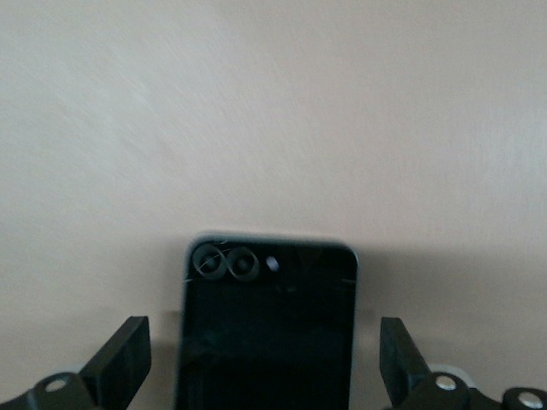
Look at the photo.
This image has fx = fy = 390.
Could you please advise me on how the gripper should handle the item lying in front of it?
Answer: Grip the phone gently by its side edges, avoiding pressure on its glossy face and camera lenses.
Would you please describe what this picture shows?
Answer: A glossy black phone with two round camera lenses lies on a plain beige surface, with a black gripper jaw on either side of it.
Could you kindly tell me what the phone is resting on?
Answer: A plain beige surface.
